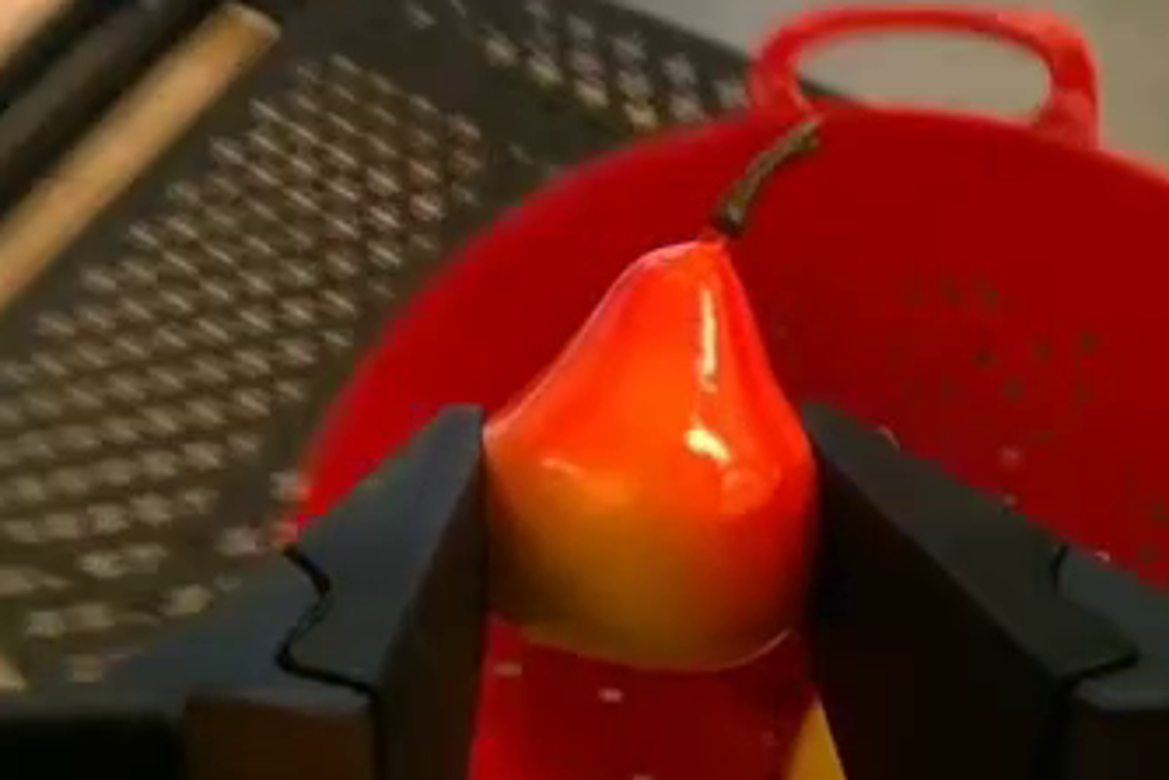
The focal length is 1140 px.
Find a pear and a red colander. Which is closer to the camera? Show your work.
Pear: pixel (649, 459), depth ≈ 9.3 cm
Red colander: pixel (1016, 299), depth ≈ 18.1 cm
Depths: 9.3 < 18.1
Closer: pear
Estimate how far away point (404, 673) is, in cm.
6.5
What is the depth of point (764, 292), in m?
0.20
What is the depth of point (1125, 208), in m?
0.16
